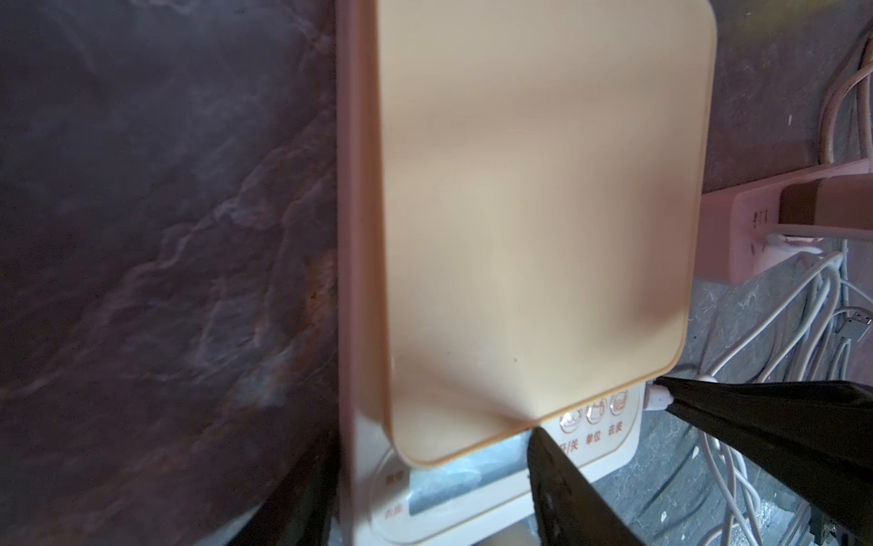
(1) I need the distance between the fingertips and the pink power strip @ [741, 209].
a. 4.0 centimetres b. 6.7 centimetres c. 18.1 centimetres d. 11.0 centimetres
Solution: c. 18.1 centimetres
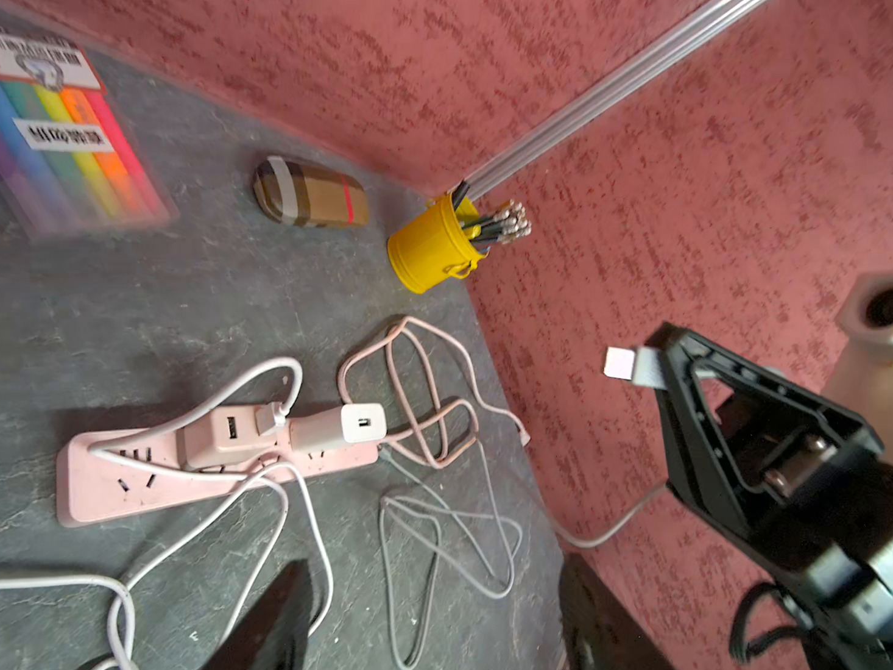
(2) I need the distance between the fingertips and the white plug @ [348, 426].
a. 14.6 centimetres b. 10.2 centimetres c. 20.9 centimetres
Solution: c. 20.9 centimetres
